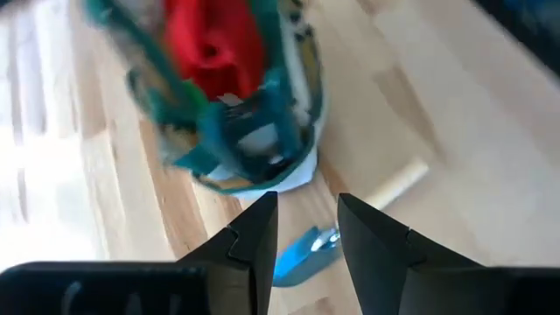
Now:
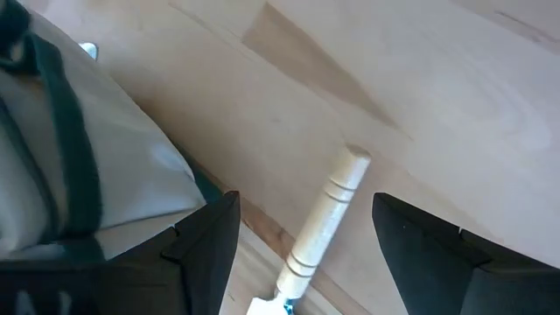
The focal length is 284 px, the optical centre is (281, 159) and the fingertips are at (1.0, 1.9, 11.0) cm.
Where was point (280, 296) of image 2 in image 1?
[332, 229]
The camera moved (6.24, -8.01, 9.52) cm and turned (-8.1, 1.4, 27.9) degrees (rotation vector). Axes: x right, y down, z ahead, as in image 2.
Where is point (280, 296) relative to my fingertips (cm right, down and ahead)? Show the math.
In image 1: (332, 229)
Lens distortion: small
With the camera's turn undone = (332, 229) rotated by (8.1, -1.4, -27.9) degrees = (341, 160)
Shift in y = 160 − 296 = -136 px
Pixels from centre = 160 − 159 = 1 px
Depth = (focal length × move down − pixels from centre × move ahead) ÷ shift = (284 × (-8.01) − 1 × 9.52) ÷ (-136) = (-2274.84 − 9.52) ÷ (-136) = -2284.36 ÷ (-136) = 16.8 cm
Right of the camera = (x − centre x) × depth ÷ focal length = (280 − 281) × 16.8 ÷ 284 = -0.1 cm
Down from the camera = (y − centre y) × depth ÷ focal length = (296 − 159) × 16.8 ÷ 284 = 8.1 cm
From the fingertips = (right, down, depth) − fingertips = (-0.1, 8.1, 16.8) − (1.0, 1.9, 11.0) = (-1.1, 6.2, 5.8) cm
If I closed now, would that point be between the fingertips? no
